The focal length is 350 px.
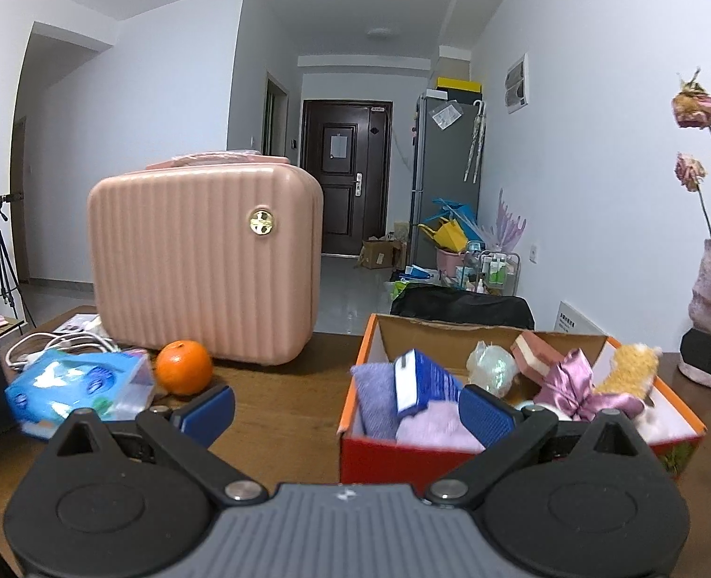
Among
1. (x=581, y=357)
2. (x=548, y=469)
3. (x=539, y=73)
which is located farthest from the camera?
(x=539, y=73)

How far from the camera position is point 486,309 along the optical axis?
1.141 m

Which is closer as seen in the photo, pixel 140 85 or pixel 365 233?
pixel 140 85

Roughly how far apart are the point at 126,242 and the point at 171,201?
0.283ft

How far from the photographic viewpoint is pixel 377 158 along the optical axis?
4.499 metres

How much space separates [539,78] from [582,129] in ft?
1.962

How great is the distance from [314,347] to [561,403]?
1.070 feet

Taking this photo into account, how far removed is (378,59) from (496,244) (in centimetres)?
308.3

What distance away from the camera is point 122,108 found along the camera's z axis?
227.9 cm

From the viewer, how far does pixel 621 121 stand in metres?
0.863

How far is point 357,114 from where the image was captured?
4.337 metres

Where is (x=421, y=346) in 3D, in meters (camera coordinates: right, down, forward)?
(0.081, 0.070, 0.425)

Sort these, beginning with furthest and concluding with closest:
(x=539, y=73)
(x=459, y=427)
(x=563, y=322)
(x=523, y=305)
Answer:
(x=539, y=73) > (x=563, y=322) > (x=523, y=305) > (x=459, y=427)

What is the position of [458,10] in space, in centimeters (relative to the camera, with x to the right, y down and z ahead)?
(87.2, -235.2, 217.5)

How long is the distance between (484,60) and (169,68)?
2681mm

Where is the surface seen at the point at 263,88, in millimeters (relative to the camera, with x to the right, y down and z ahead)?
(-870, -1944, 2922)

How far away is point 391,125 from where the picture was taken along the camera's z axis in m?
4.336

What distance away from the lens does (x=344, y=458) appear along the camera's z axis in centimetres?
21.0

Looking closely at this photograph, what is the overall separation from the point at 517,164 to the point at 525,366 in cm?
200.2

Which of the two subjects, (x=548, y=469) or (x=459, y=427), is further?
(x=459, y=427)

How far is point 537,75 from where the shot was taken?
1.512m

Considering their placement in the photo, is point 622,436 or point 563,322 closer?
point 622,436

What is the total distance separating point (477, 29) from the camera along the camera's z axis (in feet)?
8.012
